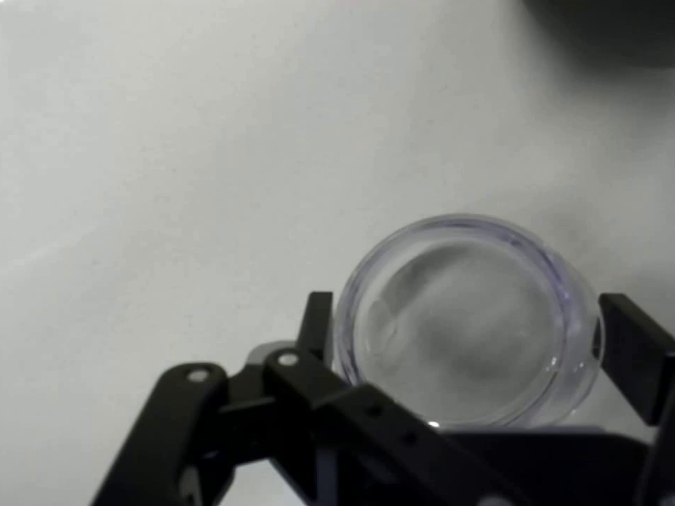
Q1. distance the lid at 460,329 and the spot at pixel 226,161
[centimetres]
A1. 10.6

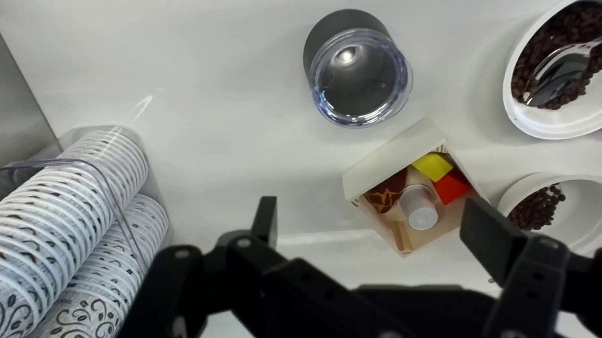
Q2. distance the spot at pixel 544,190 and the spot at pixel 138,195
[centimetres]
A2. 55.3

